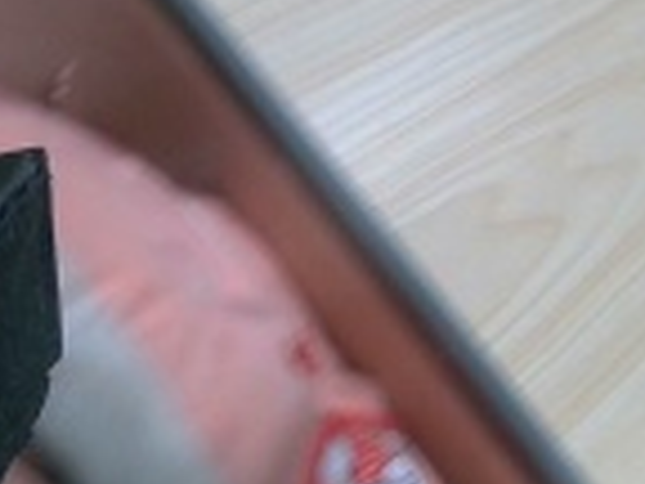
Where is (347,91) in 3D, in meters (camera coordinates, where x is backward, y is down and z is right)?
(-0.314, -0.049, 0.008)

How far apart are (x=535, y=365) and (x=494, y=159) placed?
0.070m

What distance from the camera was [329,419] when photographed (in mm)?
215

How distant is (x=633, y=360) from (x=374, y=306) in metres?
0.128

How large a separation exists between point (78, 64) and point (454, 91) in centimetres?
13.4

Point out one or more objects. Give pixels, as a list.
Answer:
- pink garment [181,280]

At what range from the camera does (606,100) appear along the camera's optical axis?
338 mm

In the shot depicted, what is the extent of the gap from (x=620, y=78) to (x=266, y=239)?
0.183m

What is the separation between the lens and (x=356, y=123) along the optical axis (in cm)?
31.0

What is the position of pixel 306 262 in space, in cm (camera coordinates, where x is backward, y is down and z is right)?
(-21.2, 0.4, -0.3)

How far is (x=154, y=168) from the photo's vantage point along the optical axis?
25.2cm

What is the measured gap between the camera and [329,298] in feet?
0.694

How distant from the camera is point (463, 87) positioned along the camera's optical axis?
0.326 meters

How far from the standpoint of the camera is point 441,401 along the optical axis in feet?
0.636

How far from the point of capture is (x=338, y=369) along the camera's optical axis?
0.219m
